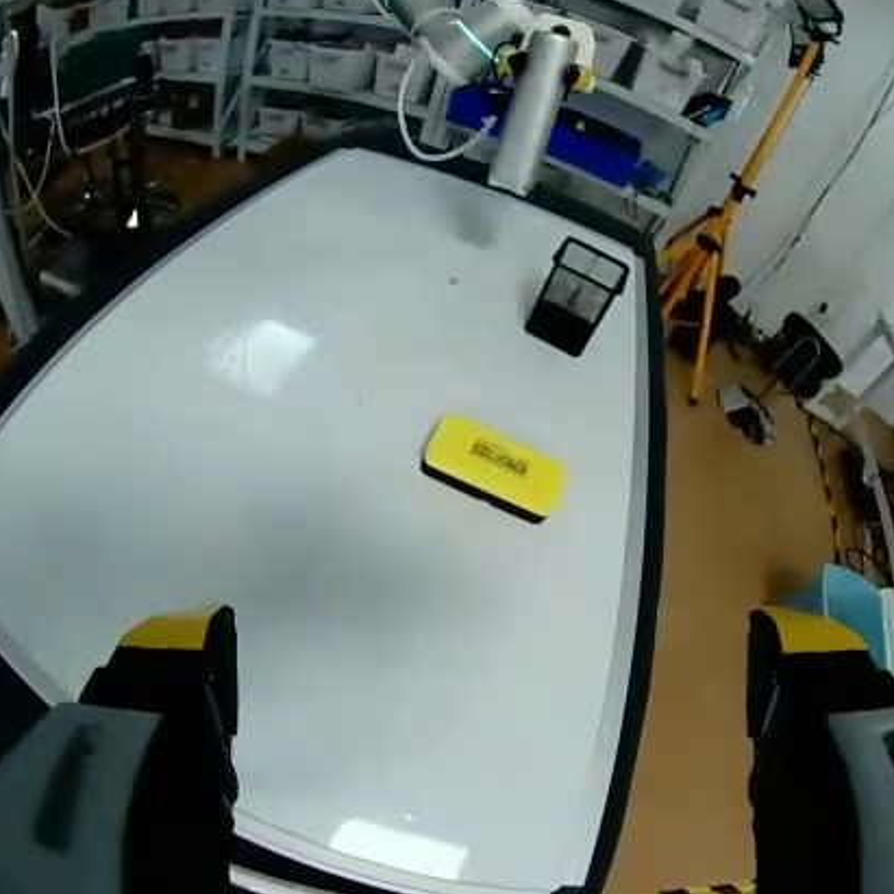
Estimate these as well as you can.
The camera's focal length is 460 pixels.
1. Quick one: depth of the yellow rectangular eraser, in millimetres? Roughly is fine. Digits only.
351
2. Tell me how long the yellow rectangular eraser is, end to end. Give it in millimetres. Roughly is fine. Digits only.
110
